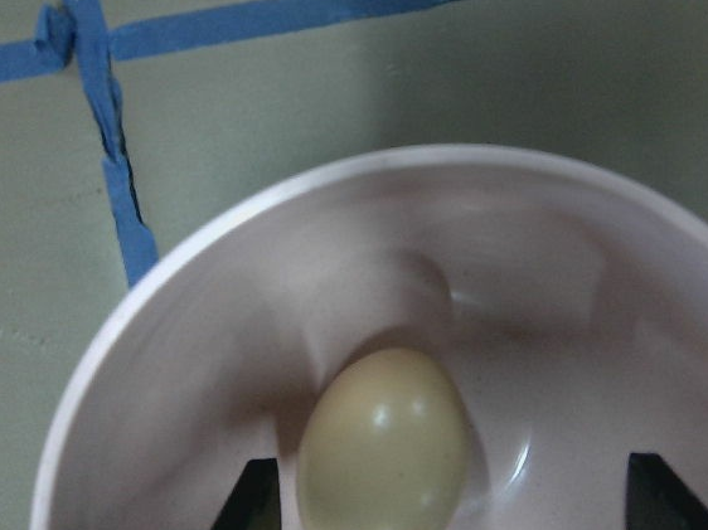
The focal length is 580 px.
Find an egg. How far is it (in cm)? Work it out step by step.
Location: (382, 462)
Edges: (299, 456), (468, 456)
Size in the image = 468 - 299 = 169 px
True size ~ 4.4 cm
Distance from the camera = focal length * true size / size in the image = 580 * 4.4 / 169 = 15.1 cm
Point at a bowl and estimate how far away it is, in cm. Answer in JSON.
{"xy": [600, 330], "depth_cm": 14.9}
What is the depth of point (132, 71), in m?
0.161
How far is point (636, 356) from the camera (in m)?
0.144
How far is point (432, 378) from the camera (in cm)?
15.0
